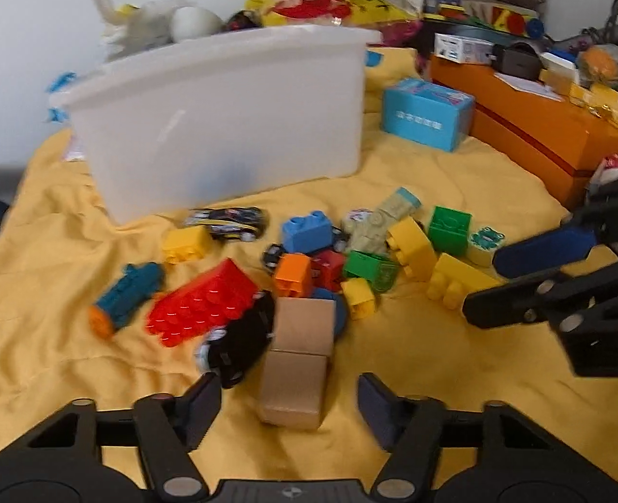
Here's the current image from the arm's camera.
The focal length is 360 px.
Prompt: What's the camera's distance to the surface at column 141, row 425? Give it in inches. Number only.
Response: 3.0

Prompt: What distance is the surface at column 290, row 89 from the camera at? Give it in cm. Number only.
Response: 27.0

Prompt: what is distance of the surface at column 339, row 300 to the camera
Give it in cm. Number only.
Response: 21.4

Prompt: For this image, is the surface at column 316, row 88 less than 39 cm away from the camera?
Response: yes

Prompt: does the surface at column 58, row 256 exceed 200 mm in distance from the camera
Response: yes

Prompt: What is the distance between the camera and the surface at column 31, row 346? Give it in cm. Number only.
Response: 19.1

